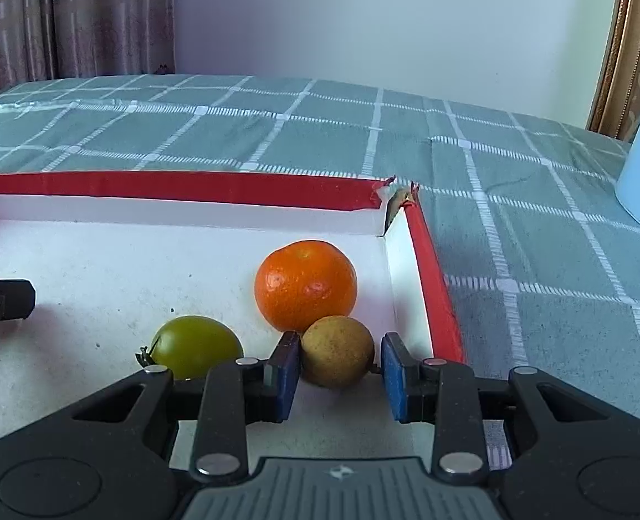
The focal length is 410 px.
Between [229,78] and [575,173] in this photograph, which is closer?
[575,173]

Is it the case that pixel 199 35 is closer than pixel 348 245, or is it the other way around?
pixel 348 245

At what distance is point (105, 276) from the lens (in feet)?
0.657

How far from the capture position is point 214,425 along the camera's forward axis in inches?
2.75

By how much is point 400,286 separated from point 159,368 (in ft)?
0.439

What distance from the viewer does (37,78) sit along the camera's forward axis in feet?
2.460

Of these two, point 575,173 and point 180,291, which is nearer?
point 180,291

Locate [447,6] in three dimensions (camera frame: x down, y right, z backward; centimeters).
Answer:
(-58.6, 29.1, -80.1)

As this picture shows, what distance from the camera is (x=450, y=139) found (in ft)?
1.259

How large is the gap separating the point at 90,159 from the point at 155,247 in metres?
0.164

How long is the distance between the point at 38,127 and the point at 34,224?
226mm

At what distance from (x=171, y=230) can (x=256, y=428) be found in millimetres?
135

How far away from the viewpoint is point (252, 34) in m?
1.039

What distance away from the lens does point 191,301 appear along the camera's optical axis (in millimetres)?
193

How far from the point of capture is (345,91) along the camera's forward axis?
1.612ft

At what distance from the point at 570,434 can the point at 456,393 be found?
0.089 ft

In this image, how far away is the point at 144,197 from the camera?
0.231m

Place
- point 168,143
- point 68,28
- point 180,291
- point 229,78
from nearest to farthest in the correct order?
point 180,291
point 168,143
point 229,78
point 68,28

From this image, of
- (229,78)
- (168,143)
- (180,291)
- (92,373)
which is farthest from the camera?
(229,78)

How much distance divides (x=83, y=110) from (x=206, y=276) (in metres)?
0.351

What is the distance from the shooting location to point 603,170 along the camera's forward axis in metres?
0.379

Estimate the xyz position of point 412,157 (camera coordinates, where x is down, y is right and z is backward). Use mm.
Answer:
(-88, 79, -341)

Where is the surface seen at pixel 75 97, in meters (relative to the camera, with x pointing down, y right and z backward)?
(-0.213, -0.333, -0.456)
